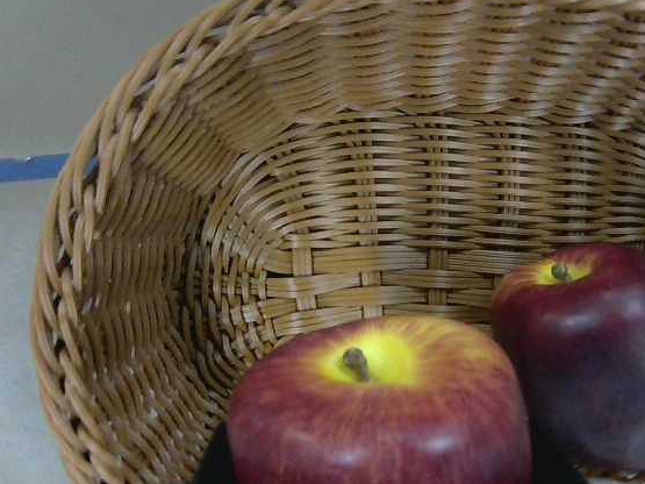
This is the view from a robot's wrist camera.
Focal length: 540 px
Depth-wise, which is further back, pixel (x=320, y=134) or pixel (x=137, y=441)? Pixel (x=320, y=134) sits farther back.
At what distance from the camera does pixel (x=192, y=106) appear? 0.187 m, roughly.
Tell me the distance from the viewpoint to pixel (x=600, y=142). Roughly 0.251 m.
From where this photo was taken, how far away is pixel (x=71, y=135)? Its depth is about 0.229 m.
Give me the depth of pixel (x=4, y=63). 0.223 m, roughly.
